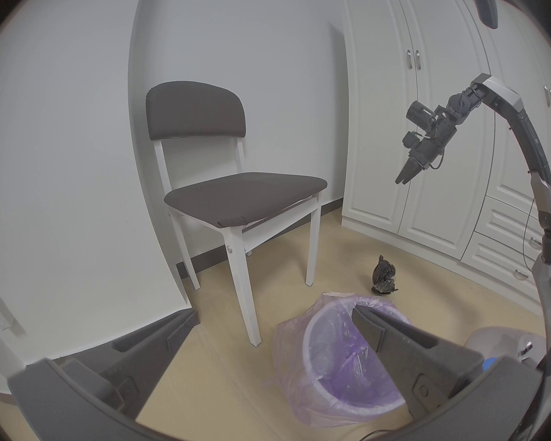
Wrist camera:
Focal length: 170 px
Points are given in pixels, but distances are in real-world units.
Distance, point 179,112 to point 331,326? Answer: About 70.6 cm
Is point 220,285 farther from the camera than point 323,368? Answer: Yes
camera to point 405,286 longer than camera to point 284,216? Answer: Yes
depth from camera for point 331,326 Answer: About 28.5 cm
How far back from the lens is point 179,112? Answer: About 42.8 cm
